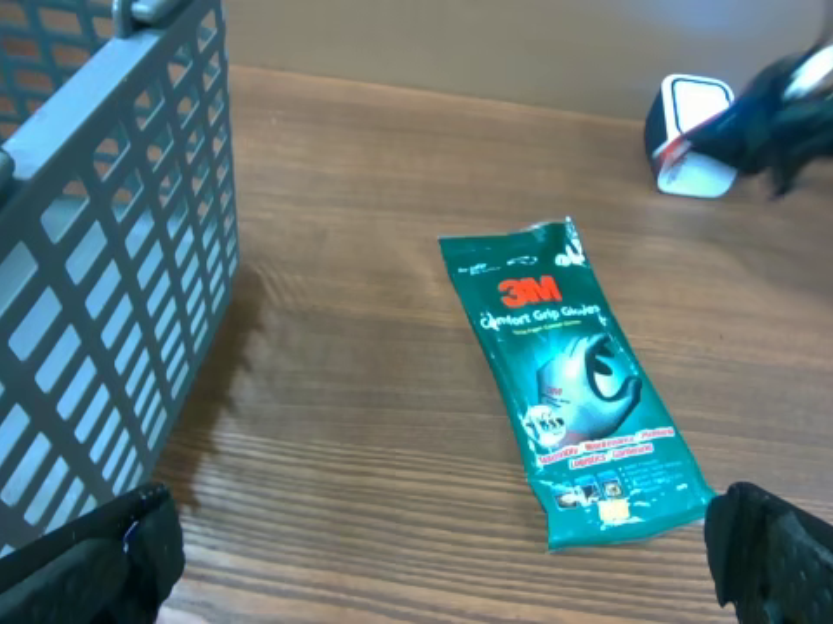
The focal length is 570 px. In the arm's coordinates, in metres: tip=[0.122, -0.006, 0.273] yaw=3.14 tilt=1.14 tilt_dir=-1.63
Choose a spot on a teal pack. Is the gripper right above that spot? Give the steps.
Teal pack: pixel (615, 475)
Going straight down, the gripper lands: below the picture
Offset right in the picture ≈ 0.149 m
Offset up in the picture ≈ 0.125 m
Picture right, in the arm's axes = (cos(yaw), sin(yaw)) = (cos(3.14), sin(3.14)) = (-1.000, 0.002)
Picture up, in the arm's axes = (-sin(yaw), cos(yaw)) = (-0.002, -1.000)
Move = offset right * picture right + offset up * picture up = 0.149 * (-1.000, 0.002) + 0.125 * (-0.002, -1.000) = (-0.149, -0.125) m
Target = tip + move = (0.122, -0.006) + (-0.149, -0.125) = (-0.027, -0.131) m
Distance to move = sqrt((-0.149)^2 + (-0.125)^2) = 0.194 m
Lined up (within 0.02 m)? 0.194 >= 0.02, so no
